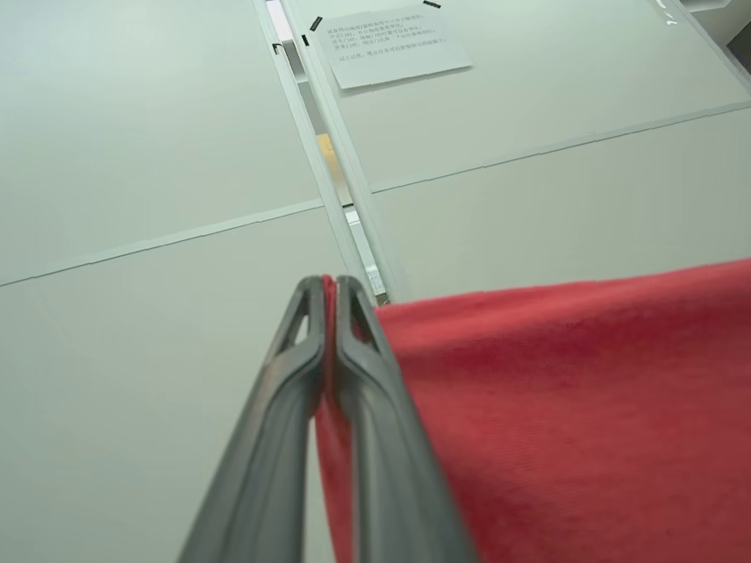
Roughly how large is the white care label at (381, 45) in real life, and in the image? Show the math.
Real size ≈ 29.4 cm
Edges: (326, 55), (447, 35)
Size in pixels = √((447 − 326)² + (55 − 35)²) = 123 px
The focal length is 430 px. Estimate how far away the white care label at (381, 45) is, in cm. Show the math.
Distance = focal length × real size / size in pixels = 430 × 29.4 / 123 = 102.8 cm
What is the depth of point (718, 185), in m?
0.88
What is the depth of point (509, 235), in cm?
80.4
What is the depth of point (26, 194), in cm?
78.2
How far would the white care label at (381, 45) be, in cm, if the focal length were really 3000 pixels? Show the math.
Distance = focal length × real size / size in pixels = 3000 × 29.4 / 123 = 717.1 cm
